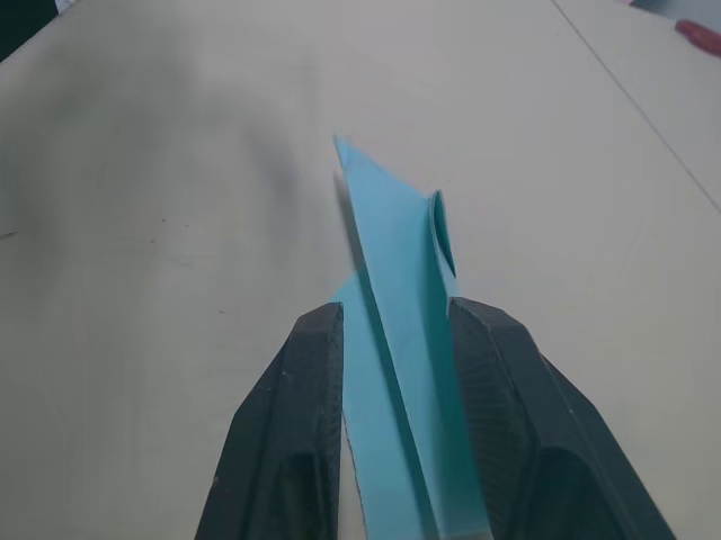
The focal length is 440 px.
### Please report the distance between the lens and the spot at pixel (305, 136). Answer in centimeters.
19.6 cm from the camera.

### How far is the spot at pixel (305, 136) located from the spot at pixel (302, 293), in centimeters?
Approximately 8.2 cm.

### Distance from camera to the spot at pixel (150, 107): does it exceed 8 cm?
yes

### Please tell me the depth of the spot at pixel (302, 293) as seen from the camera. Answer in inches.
About 5.8 in.

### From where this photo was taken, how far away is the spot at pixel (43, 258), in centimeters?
It's about 13.1 cm away.

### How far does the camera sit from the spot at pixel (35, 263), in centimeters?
Depth: 12.9 cm.

